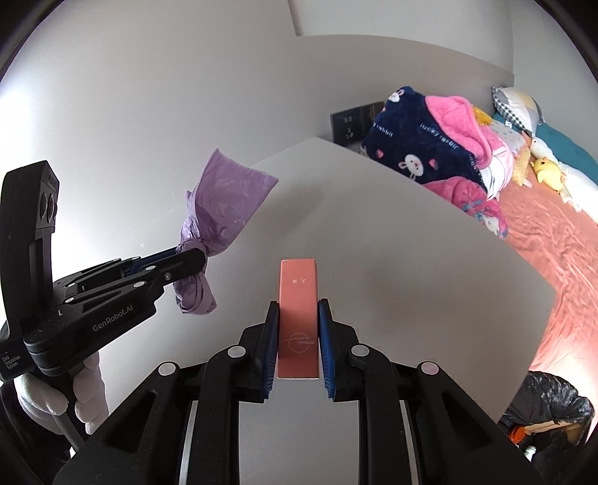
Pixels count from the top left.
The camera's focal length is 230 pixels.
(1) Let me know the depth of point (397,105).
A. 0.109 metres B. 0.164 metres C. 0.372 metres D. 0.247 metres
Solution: C
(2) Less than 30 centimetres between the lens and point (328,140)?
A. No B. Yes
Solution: A
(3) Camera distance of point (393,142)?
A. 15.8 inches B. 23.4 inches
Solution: A
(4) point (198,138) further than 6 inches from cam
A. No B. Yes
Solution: B
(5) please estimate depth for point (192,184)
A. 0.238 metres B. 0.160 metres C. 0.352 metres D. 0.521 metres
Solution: C
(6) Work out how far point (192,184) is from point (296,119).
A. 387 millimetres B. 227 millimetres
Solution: B
